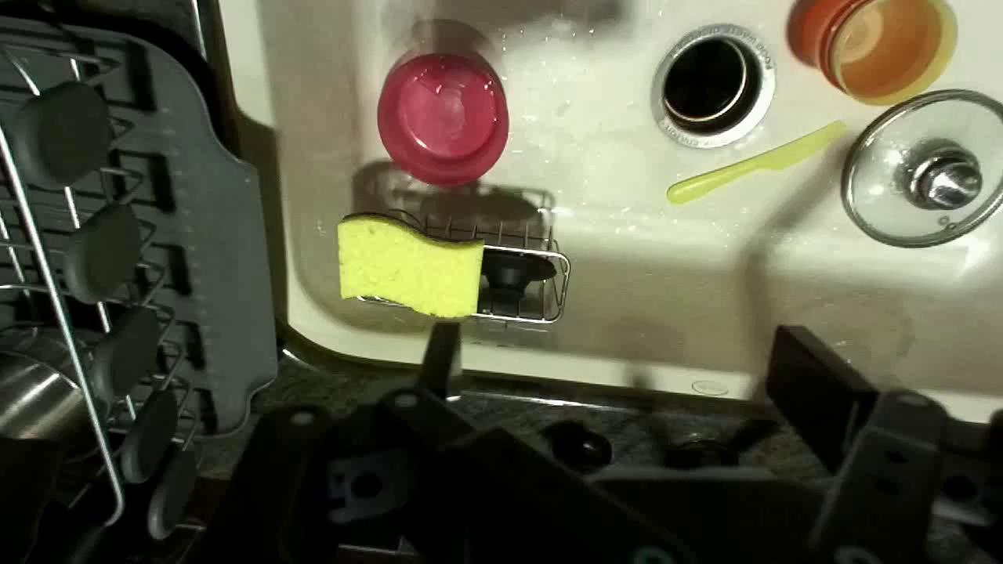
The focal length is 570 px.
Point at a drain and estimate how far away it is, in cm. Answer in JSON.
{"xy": [715, 77], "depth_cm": 54.6}
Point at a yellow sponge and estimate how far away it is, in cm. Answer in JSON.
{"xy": [405, 267], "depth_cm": 46.4}
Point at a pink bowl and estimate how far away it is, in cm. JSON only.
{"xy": [440, 112], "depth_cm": 55.8}
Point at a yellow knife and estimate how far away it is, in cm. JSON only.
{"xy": [805, 146], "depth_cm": 56.1}
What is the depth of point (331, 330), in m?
0.482
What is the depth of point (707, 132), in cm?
56.7
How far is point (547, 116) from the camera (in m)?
0.562
